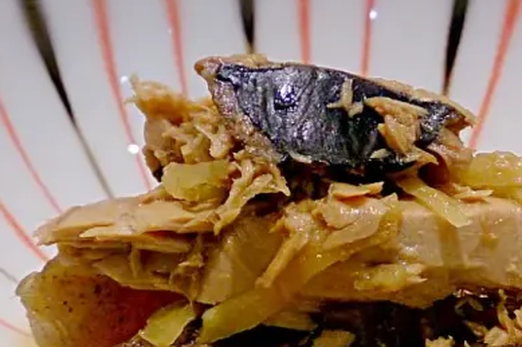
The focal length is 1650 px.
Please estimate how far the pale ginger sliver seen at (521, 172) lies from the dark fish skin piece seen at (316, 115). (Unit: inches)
1.0 in.
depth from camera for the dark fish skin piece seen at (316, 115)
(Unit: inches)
7.1 in.
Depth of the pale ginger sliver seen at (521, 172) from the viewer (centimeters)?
18.5 cm.
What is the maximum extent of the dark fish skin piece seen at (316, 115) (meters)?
0.028 m.
